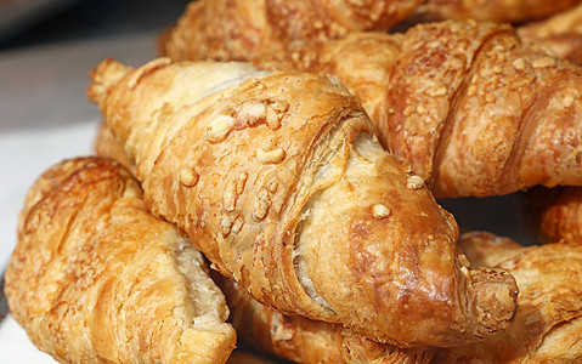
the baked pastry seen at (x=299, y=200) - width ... 5.8 cm
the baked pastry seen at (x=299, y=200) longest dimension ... 13.0 cm
